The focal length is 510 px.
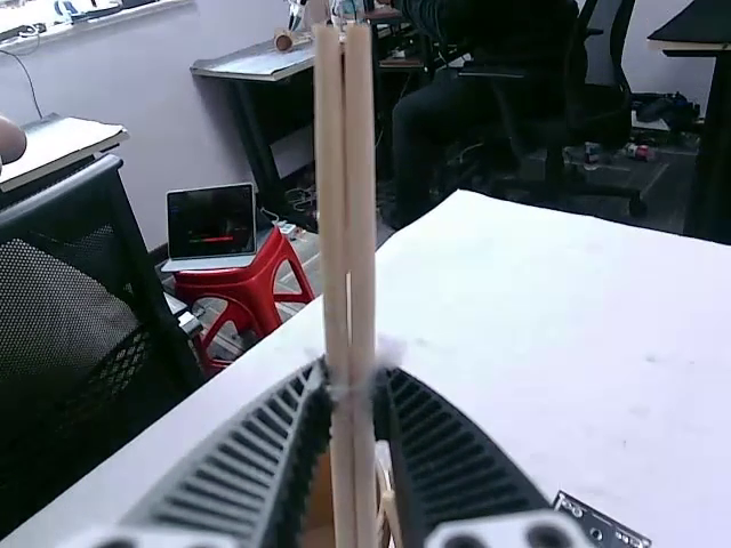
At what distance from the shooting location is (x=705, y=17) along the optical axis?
4.467 feet

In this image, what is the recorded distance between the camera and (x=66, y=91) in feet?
5.889

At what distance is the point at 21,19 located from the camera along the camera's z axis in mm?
1692

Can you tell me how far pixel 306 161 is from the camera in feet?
8.449

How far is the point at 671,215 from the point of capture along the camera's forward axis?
190.6cm

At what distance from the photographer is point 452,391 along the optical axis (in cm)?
47.4

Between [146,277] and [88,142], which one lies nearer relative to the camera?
[146,277]

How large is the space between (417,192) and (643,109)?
3.837 feet

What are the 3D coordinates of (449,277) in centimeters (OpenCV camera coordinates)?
(9.9, 0.3, 61.3)

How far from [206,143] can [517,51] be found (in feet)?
4.310

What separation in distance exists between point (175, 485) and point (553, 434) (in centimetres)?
39.0

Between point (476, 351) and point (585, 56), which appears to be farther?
point (585, 56)

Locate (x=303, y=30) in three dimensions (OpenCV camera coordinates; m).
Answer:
(-0.276, -1.069, 2.255)

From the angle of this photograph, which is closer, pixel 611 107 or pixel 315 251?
pixel 611 107

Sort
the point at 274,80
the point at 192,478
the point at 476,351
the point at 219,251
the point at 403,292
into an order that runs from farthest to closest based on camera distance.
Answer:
the point at 274,80, the point at 219,251, the point at 403,292, the point at 476,351, the point at 192,478

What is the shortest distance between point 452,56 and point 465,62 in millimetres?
102

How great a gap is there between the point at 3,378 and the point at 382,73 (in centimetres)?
194.1

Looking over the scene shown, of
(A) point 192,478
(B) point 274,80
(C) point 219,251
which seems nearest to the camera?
(A) point 192,478

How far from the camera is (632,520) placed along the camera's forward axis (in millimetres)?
352

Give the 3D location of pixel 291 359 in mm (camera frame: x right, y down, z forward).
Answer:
(-80, 90, 553)

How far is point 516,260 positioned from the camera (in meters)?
0.616

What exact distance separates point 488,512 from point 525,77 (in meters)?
1.703

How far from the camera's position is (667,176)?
6.976 feet
